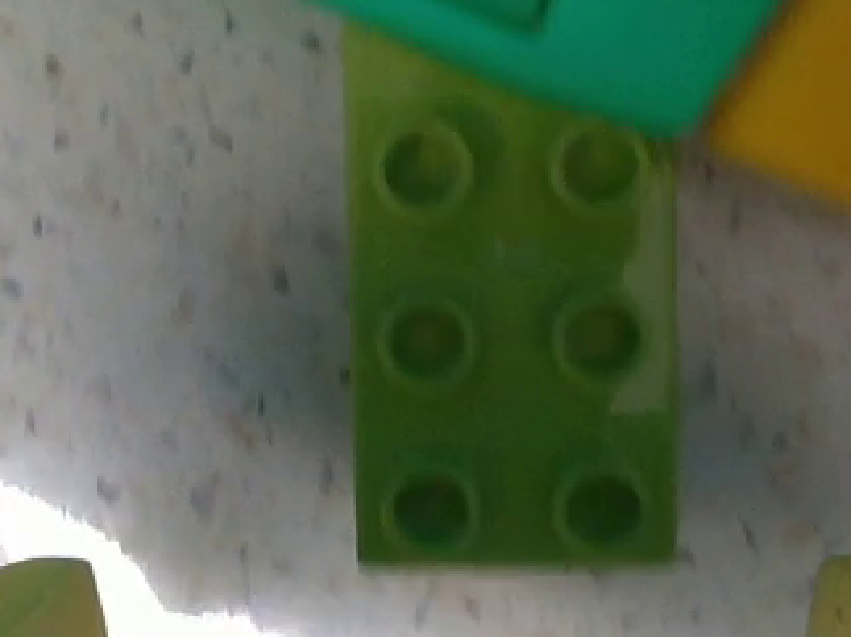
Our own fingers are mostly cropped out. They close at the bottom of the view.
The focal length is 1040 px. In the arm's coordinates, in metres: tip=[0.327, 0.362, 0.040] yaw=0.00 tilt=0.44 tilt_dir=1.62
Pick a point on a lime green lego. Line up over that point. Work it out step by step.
Lime green lego: pixel (515, 217)
Spot straight below the gripper: (454, 589)
Offset right in the image ≈ 0.006 m
Offset up in the image ≈ 0.035 m
Image right, in the arm's axes = (cos(yaw), sin(yaw)) = (cos(0.00), sin(0.00)) = (1.000, 0.000)
Image up, in the arm's axes = (-sin(yaw), cos(yaw)) = (0.000, 1.000)
Move = offset right × image right + offset up × image up = 0.006 × (1.000, 0.000) + 0.035 × (0.000, 1.000) = (0.006, 0.035) m
Target = tip + move = (0.327, 0.362) + (0.006, 0.035) = (0.333, 0.397) m
Length of the move = √(0.006² + 0.035²) = 0.036 m
Already lined up (within 0.02 m)? 0.036 ≥ 0.02, so no
